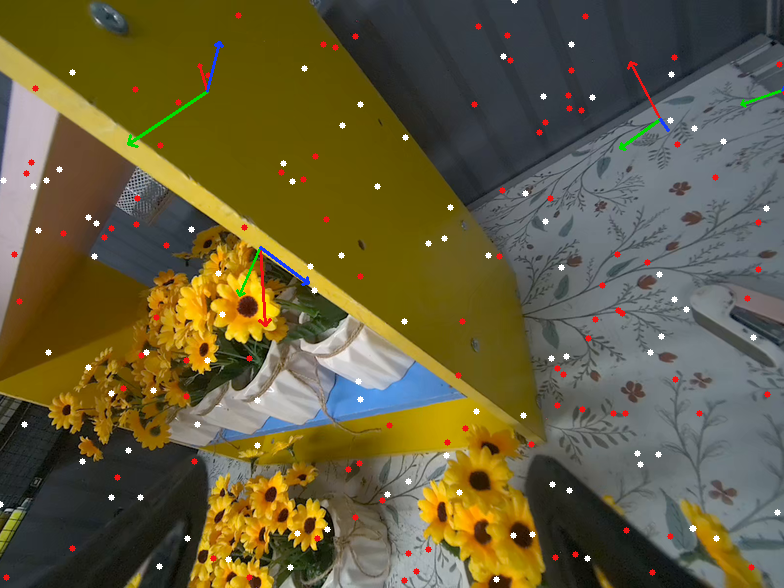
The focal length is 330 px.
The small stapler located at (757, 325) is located 31.9 cm from the end effector's fingertips.
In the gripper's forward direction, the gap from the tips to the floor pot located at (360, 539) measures 13.4 cm.
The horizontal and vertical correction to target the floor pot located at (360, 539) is 1.5 cm left and 28.2 cm down.
